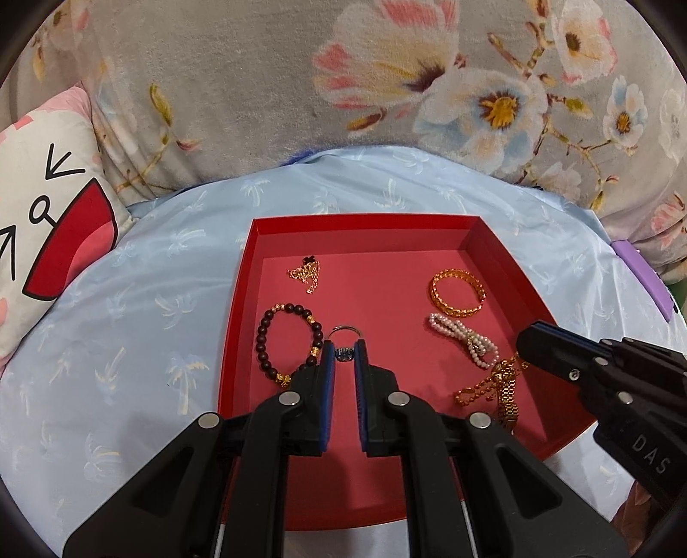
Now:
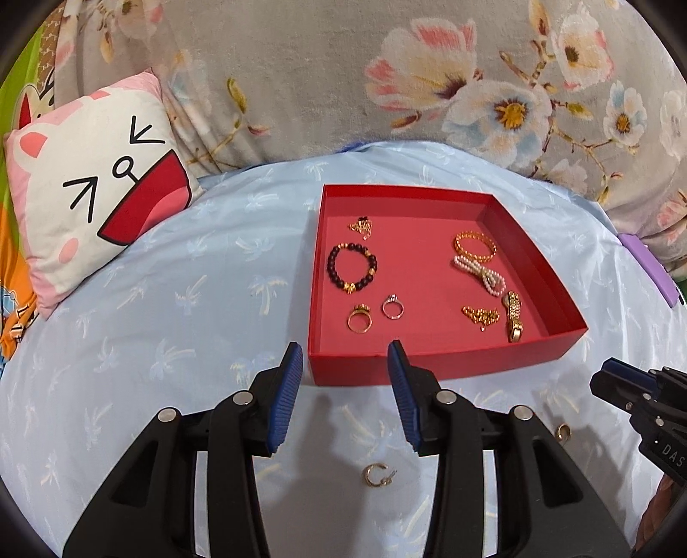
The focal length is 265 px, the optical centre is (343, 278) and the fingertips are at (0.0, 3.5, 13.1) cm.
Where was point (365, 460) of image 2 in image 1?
out of view
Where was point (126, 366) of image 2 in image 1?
[66, 459]
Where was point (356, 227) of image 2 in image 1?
[299, 274]
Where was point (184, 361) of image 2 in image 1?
[111, 465]
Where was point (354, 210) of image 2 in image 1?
[295, 250]
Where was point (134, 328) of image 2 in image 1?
[65, 413]
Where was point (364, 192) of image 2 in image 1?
[308, 225]
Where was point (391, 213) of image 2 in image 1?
[346, 249]
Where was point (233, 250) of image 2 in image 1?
[152, 311]
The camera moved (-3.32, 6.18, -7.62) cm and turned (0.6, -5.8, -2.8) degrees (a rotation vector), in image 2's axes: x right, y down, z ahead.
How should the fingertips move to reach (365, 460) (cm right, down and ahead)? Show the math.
In image 1: out of view, so can't triangulate
Depth ≈ 14.4 cm
Right of the camera ≈ 1.4 cm
Down from the camera ≈ 11.9 cm
From the fingertips = (right, down, depth) - fingertips = (1.4, 11.9, 14.4) - (0.0, 3.5, 13.1) = (1.4, 8.4, 1.3) cm
Is that point where the fingertips would close? no
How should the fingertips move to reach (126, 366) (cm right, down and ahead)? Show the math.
In image 1: (66, 459)
Lens distortion: too large to triangulate
Depth ≈ 17.6 cm
Right of the camera ≈ -20.6 cm
Down from the camera ≈ 8.3 cm
From the fingertips = (right, down, depth) - fingertips = (-20.6, 8.3, 17.6) - (0.0, 3.5, 13.1) = (-20.6, 4.8, 4.5) cm
Is that point where the fingertips would close? no
